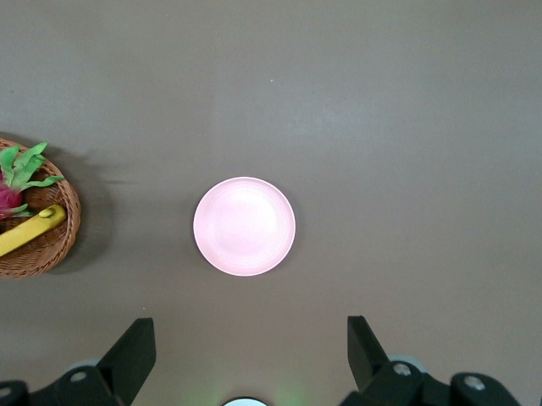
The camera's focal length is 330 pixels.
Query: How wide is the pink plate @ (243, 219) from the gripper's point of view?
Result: Around 0.195m
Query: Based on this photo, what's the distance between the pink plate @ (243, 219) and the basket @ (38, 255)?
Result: Around 0.399m
